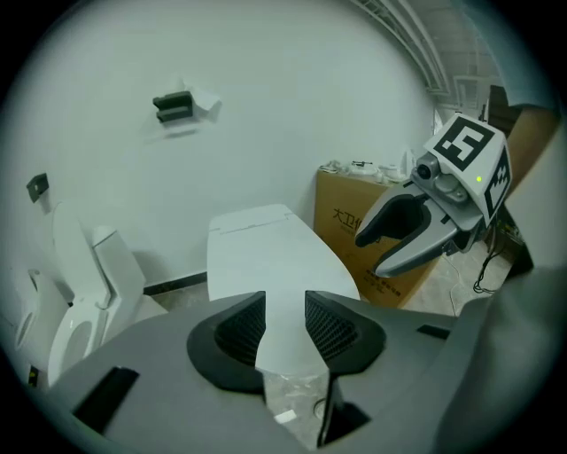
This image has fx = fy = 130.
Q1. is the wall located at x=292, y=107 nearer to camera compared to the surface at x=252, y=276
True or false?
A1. false

